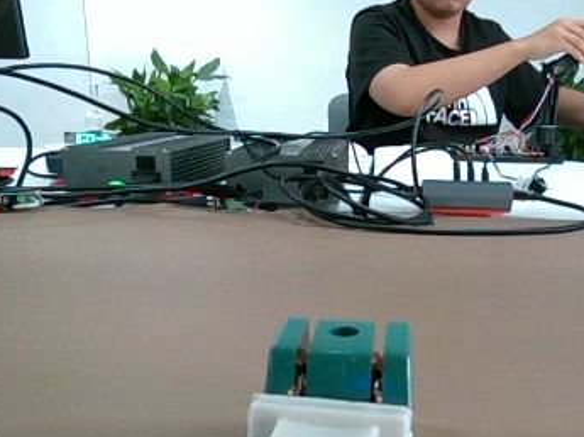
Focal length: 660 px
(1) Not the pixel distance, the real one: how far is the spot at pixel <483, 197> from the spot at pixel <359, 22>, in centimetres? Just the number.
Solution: 91.1
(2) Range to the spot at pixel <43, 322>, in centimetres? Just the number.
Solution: 35.3
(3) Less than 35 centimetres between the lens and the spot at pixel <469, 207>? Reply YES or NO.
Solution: NO
